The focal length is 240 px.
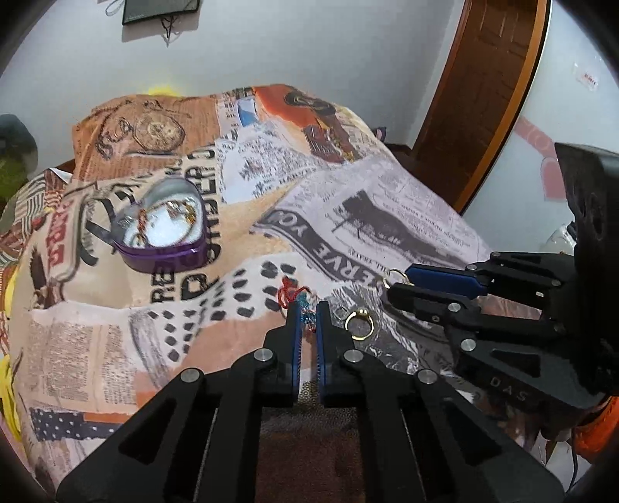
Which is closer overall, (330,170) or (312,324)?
(312,324)

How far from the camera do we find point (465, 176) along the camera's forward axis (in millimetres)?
1521

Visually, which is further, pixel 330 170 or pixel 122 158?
pixel 122 158

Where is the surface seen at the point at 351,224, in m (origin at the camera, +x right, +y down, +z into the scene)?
(0.040, -0.024, 0.226)

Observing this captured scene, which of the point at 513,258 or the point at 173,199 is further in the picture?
the point at 173,199

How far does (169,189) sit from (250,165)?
12.2cm

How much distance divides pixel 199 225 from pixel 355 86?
5.536 ft

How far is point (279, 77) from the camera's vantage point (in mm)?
1142

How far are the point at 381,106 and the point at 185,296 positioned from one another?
6.441ft

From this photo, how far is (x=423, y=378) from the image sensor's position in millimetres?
64

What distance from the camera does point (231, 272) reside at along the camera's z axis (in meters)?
0.169

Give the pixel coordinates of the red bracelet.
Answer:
(296, 298)

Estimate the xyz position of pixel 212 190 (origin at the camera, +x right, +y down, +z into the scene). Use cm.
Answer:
(-11.4, -6.9, 25.6)

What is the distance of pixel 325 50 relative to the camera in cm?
108.3

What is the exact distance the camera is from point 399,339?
0.456 feet

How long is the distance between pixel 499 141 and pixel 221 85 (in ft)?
4.862

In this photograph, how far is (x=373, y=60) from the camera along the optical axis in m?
1.231

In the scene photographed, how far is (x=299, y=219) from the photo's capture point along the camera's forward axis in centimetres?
20.2
